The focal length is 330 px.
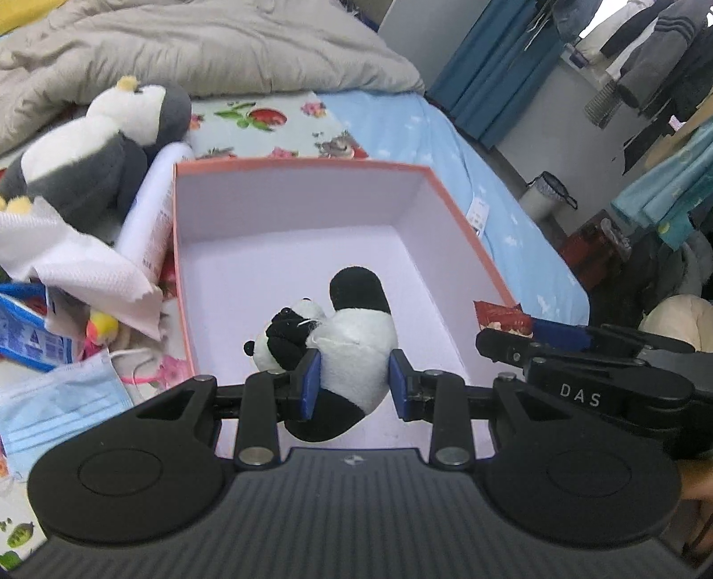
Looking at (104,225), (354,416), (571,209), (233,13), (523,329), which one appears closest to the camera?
(354,416)

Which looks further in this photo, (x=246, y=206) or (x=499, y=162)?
(x=499, y=162)

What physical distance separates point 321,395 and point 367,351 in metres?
0.03

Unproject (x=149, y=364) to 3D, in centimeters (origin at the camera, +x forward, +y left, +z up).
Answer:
(27.2, 20.1, -8.3)

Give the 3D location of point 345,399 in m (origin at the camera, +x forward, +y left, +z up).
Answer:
(0.142, 0.005, -0.053)

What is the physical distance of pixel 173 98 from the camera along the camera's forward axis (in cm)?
34.1

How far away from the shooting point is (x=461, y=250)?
1.245ft

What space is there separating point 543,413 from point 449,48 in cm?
244.0

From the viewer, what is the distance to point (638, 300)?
1.05 meters

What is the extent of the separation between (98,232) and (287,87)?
453 mm

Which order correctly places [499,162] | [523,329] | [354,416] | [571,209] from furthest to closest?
1. [499,162]
2. [571,209]
3. [523,329]
4. [354,416]

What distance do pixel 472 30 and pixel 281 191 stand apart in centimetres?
224.5

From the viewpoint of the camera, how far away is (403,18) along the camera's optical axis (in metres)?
1.43

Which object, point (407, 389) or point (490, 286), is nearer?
point (407, 389)

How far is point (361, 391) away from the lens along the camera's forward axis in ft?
0.46

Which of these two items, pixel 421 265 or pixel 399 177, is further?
pixel 421 265

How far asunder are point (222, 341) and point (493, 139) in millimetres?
2281

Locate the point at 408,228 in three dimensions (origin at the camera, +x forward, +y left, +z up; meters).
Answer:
(0.459, -0.075, 0.072)

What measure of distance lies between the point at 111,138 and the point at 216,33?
1.142ft

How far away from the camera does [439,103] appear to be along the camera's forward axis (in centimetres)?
217.3

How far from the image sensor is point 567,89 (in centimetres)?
153.7

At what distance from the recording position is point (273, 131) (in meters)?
0.51

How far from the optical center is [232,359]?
1.006 feet
